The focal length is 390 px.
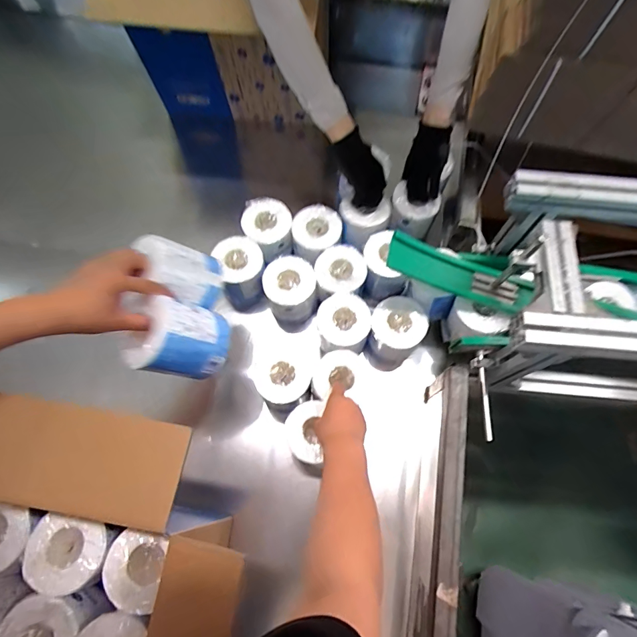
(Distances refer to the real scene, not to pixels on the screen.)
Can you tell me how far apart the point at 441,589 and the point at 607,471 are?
1.160 m

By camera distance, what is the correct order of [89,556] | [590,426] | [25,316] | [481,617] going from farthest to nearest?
1. [590,426]
2. [481,617]
3. [89,556]
4. [25,316]

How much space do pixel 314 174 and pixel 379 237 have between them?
47.5cm

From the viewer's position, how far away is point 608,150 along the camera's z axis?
2.228ft

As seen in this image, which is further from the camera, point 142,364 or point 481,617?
point 481,617

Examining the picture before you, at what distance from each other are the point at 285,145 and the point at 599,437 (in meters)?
1.380

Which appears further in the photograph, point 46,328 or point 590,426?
point 590,426

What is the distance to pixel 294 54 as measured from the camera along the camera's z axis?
30.81 inches

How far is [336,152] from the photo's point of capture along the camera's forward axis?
1.082 m

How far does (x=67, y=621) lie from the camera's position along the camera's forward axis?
0.442 meters

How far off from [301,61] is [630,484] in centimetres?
161.7

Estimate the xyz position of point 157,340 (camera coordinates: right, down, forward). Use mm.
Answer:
(-201, 28, 491)

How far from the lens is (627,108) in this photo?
1.984 ft

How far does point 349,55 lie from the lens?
43.07 inches

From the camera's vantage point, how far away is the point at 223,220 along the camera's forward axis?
3.737ft

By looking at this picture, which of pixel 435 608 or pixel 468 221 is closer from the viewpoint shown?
pixel 435 608

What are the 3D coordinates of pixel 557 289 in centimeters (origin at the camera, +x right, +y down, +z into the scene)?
(31.2, -3.8, 51.1)

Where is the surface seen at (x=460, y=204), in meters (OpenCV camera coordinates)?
(0.271, -0.217, 0.745)

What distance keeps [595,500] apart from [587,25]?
1423mm

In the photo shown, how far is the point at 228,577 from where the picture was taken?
33.0cm

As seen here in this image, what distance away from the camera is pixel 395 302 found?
27.91 inches

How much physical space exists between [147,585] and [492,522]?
1.232m

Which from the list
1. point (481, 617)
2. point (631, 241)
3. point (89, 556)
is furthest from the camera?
point (481, 617)
